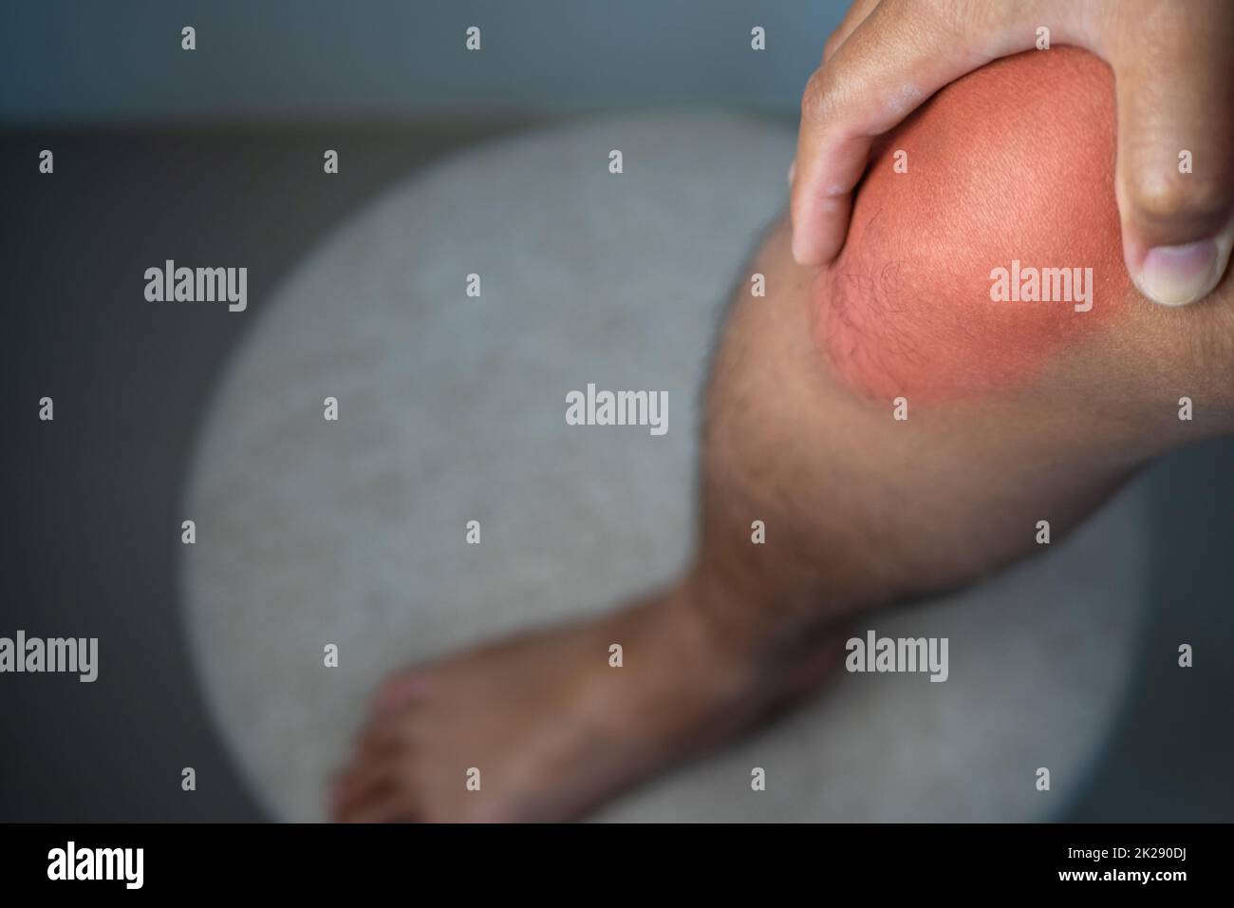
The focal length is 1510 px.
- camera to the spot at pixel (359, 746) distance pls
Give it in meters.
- roughly 0.885 meters
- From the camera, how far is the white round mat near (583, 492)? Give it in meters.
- roughly 0.931 meters
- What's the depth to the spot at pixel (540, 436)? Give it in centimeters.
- roughly 94.0 centimeters
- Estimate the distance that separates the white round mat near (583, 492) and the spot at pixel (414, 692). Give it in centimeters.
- roughly 15.9 centimeters
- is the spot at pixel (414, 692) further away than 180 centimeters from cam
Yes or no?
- no
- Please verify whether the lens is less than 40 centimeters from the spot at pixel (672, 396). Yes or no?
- no
